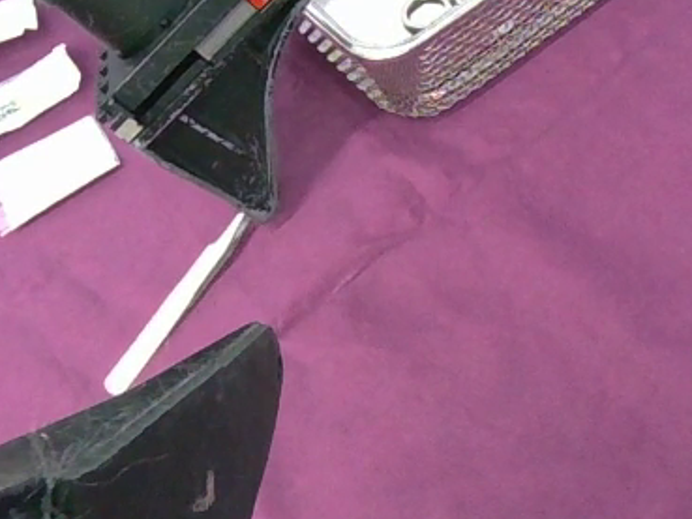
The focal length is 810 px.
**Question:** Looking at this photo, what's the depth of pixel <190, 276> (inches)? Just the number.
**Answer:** 16.7

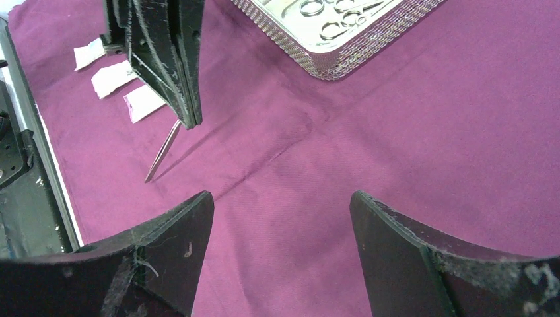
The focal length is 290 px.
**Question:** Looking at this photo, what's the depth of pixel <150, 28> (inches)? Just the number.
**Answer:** 8.3

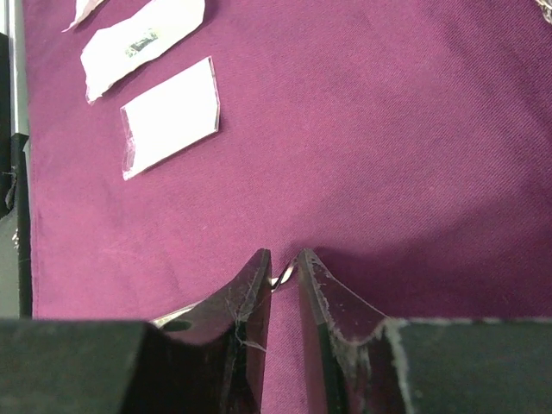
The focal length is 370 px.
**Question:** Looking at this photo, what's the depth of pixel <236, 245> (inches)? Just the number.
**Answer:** 6.8

